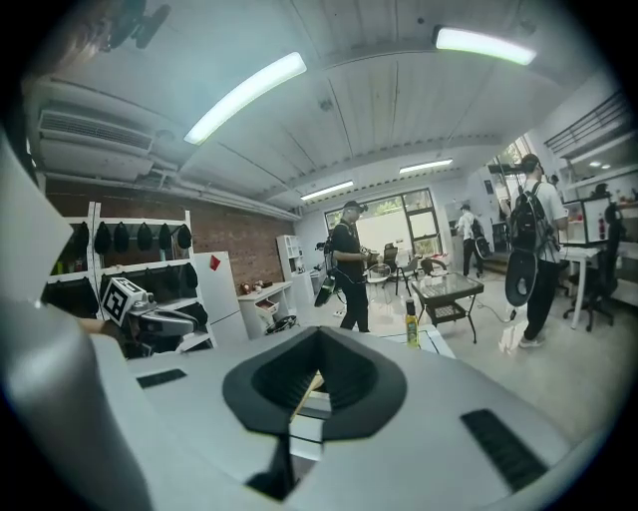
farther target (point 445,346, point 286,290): point 286,290
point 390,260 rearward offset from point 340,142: 1.77 meters
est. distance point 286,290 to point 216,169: 2.65 meters
